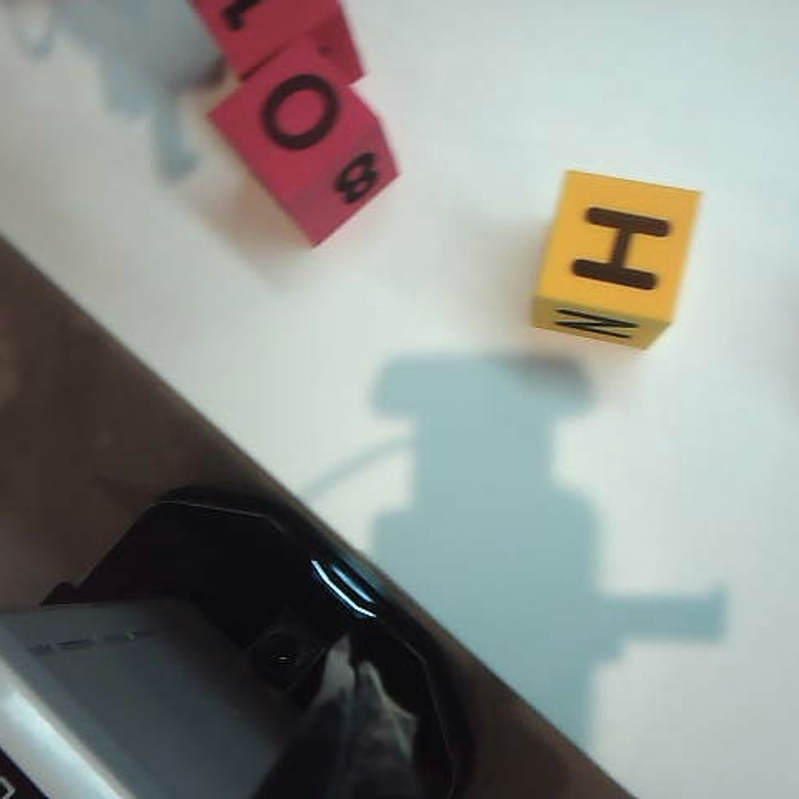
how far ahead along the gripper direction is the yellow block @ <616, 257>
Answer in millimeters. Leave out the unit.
197
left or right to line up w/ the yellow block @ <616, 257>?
right
